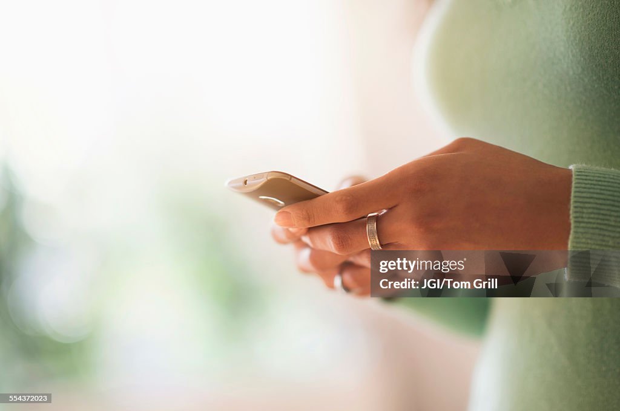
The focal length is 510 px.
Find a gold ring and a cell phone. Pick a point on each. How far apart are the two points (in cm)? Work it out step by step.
Gold ring: pixel (372, 231), depth ≈ 28.1 cm
Cell phone: pixel (275, 188), depth ≈ 30.0 cm
Offset in the image plane ≈ 6.0 cm
Depth offset = 30.0 - 28.1 = 1.9 cm
Straight-line distance = sqrt(offset in the image plane^2 + depth offset^2) = sqrt(6.0^2 + 1.9^2) = 6.3 cm
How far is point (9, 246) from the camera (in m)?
0.450
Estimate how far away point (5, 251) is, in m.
0.450
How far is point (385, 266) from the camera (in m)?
0.305
